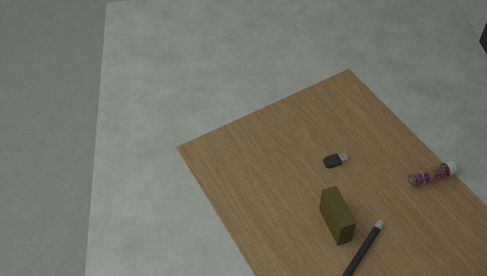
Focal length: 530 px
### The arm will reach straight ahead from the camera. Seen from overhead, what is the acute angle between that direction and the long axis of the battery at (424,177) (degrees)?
75°

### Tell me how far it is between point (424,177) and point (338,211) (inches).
6.2 inches

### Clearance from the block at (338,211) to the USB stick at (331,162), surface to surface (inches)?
2.5 inches

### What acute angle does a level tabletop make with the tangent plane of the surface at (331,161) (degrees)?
2°

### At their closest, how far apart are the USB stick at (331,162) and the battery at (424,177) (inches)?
3.6 inches

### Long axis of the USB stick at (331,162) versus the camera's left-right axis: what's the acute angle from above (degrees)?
19°

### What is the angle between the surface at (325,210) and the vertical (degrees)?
0°

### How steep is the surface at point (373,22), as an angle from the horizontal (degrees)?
0°

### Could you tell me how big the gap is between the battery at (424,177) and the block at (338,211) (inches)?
4.7 inches

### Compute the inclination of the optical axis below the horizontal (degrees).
52°

